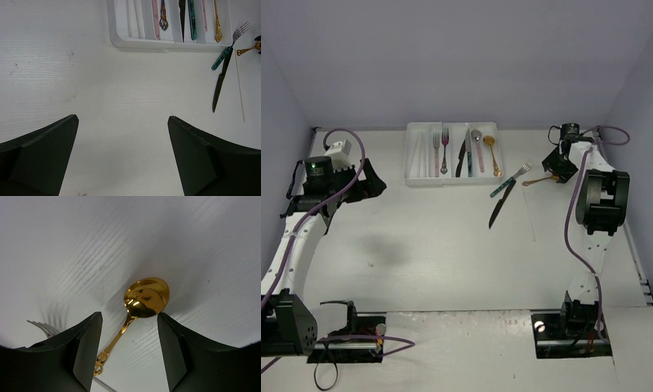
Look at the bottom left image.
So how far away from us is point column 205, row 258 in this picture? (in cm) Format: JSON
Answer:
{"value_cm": 12.2}
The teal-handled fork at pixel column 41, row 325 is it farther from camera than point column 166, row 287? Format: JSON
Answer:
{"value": true}
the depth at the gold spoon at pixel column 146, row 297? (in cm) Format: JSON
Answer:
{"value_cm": 13.6}
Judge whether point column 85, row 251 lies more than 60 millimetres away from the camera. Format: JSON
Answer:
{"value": true}
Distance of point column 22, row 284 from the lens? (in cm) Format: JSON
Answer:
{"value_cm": 16.7}
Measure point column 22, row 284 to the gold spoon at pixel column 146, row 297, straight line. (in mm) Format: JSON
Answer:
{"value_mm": 131}
